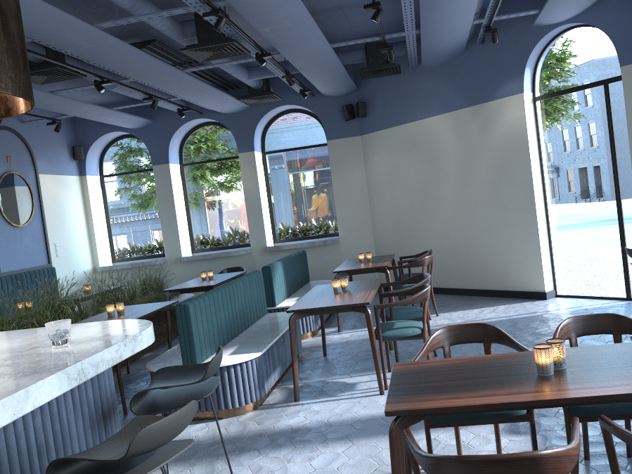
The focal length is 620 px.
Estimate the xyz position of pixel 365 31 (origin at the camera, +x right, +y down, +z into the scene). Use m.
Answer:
(0.69, -2.86, 8.63)

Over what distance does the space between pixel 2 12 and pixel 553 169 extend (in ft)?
22.4

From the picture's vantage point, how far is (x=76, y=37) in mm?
5795

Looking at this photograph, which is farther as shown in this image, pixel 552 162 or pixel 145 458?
pixel 552 162

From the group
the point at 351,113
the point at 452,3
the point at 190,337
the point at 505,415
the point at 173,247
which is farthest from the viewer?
the point at 173,247

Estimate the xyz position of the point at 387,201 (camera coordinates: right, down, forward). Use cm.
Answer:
(118, -59, 1029)

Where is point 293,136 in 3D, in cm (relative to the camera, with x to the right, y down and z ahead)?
(-41, -183, 1132)

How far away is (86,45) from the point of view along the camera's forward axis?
19.8ft

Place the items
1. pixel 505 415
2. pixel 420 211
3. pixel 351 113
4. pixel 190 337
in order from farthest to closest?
pixel 351 113 > pixel 420 211 > pixel 190 337 > pixel 505 415

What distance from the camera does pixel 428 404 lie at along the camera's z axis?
2.40 meters

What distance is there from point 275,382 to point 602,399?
362 centimetres

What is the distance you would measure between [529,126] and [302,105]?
4182 mm

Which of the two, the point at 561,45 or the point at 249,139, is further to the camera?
the point at 249,139

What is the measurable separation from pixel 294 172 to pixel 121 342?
8.83 meters

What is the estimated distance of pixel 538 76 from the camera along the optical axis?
7908 mm

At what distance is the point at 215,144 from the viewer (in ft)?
38.0

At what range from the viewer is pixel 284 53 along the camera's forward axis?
743cm

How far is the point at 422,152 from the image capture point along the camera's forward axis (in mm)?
9470

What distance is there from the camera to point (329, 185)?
37.0 feet

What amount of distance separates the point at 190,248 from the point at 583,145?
7.15 m

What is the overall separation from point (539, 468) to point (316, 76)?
7.57 metres

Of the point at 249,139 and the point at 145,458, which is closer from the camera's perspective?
the point at 145,458

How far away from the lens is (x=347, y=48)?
9446mm
